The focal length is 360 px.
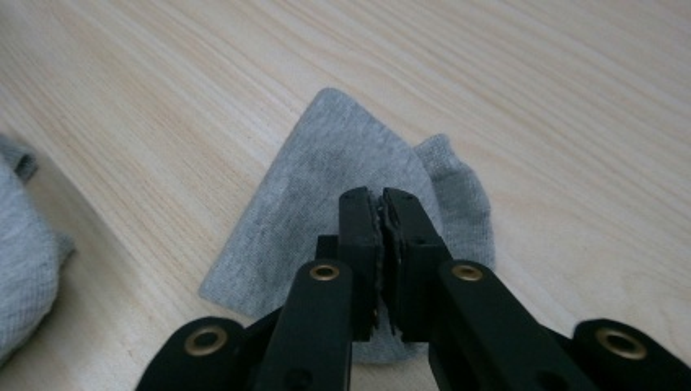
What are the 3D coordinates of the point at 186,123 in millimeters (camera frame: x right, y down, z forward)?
(-66, -30, 147)

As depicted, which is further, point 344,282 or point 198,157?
point 198,157

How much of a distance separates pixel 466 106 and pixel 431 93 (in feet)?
0.06

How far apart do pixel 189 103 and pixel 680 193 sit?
0.704 ft

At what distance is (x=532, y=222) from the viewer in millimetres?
139

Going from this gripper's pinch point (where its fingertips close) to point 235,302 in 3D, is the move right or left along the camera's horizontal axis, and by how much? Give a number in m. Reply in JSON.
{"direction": "left", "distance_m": 0.037}

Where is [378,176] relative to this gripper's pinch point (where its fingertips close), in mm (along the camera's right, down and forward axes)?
(1, -12, -14)

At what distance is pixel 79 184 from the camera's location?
131 mm

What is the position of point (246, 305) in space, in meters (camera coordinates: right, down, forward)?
(-0.024, 0.027, 0.087)

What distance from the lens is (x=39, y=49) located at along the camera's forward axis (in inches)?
6.26

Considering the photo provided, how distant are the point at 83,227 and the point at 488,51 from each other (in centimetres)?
19.6

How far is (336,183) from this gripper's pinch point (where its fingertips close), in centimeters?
2.2

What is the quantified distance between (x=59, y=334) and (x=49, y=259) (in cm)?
2.9

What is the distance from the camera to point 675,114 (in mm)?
172

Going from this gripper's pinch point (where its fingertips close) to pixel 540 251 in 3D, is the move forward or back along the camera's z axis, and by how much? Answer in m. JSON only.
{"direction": "forward", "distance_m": 0.022}

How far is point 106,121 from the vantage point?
145mm

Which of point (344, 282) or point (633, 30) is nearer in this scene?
point (344, 282)

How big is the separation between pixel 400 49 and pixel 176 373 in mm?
169

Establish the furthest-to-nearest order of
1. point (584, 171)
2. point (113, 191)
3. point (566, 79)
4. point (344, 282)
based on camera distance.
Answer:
point (566, 79) → point (584, 171) → point (113, 191) → point (344, 282)

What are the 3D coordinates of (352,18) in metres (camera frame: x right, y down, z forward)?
(0.004, -0.092, 0.185)

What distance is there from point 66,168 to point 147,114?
3.6 centimetres

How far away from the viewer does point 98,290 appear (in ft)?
0.38

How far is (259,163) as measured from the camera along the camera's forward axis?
0.14 metres

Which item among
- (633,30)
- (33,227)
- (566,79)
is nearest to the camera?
(33,227)

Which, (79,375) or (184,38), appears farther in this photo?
(184,38)

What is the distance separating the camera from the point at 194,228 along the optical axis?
0.13 metres

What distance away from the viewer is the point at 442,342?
6.8 cm
